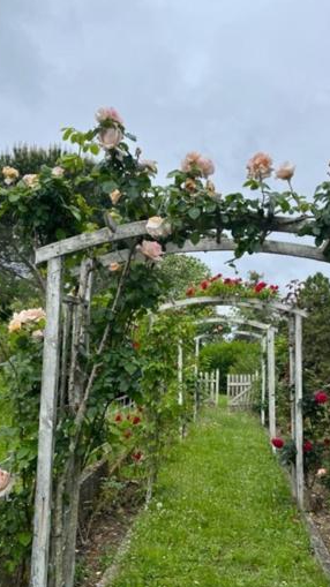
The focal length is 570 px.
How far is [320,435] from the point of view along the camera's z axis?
546cm

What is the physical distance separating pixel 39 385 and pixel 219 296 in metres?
4.29

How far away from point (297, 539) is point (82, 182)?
3243 mm

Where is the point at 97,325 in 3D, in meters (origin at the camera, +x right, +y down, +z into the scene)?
(-0.30, 0.14, 2.52)

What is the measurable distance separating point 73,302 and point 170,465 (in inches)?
180

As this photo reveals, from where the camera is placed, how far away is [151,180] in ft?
7.48

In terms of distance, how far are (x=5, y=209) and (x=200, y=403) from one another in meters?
8.99

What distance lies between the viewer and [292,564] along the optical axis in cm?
375

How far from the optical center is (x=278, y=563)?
3.75 m

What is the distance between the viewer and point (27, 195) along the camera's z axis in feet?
7.46

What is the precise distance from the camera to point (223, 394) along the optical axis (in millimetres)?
17163

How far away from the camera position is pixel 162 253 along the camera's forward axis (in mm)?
2280

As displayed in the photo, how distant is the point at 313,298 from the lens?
36.1ft

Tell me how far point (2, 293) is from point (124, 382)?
1179 centimetres

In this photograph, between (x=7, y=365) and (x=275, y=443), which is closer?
(x=7, y=365)

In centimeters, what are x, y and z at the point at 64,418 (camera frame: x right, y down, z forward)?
(-42, 51, 235)

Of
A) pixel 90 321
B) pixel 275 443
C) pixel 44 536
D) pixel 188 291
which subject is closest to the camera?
pixel 44 536

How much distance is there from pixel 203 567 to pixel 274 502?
1775 millimetres

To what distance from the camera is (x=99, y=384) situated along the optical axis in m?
2.36

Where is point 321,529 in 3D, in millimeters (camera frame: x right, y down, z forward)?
(1322, 1999, 4759)

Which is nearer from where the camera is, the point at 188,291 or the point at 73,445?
the point at 73,445

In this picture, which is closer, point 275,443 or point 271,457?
point 275,443

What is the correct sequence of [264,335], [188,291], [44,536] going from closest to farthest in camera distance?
[44,536]
[188,291]
[264,335]
